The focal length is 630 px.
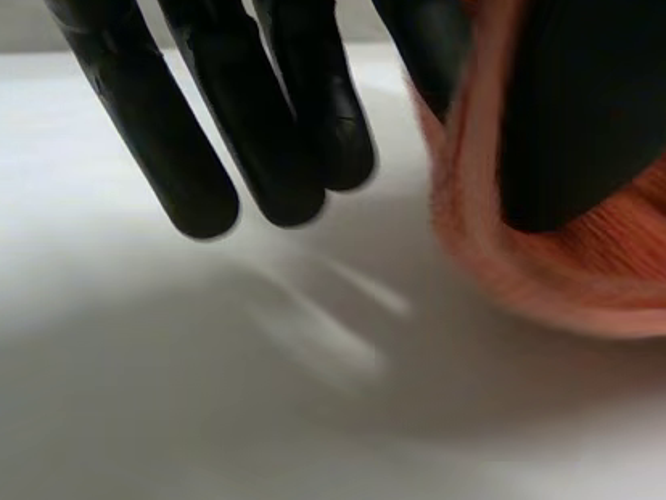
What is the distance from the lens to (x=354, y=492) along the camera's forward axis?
0.176 m

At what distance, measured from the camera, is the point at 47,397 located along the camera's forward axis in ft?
0.648

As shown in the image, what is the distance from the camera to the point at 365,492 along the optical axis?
176 mm

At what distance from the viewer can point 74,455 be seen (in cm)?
18.1
